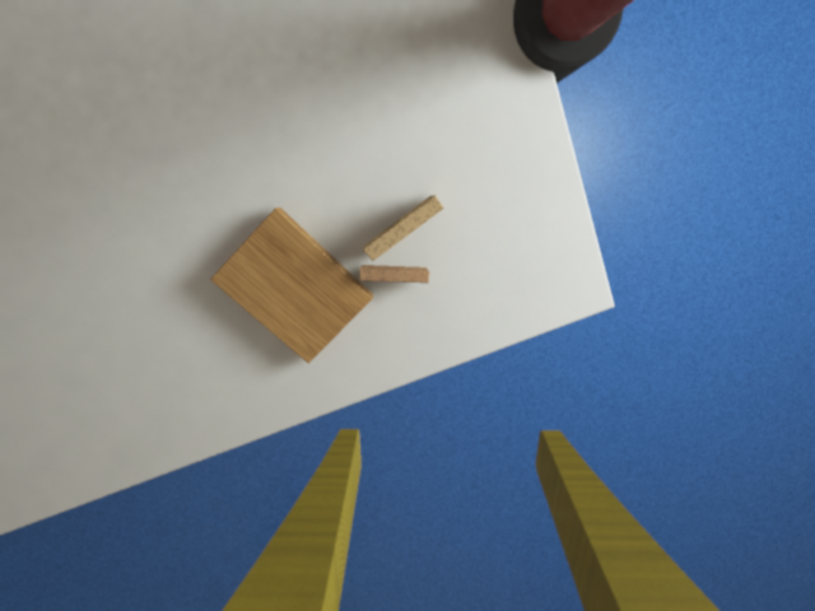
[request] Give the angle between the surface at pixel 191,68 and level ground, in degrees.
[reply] 0 degrees
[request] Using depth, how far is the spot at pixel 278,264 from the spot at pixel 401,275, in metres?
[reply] 0.11m
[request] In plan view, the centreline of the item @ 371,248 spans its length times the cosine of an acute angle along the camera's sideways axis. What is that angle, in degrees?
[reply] 36 degrees
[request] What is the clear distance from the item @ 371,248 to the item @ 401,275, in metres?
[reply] 0.01m
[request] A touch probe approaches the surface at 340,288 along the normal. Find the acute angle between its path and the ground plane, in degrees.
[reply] 90 degrees
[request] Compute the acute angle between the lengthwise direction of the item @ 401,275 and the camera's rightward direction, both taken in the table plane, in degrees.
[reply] 3 degrees
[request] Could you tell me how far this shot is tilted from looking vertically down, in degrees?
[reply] 14 degrees
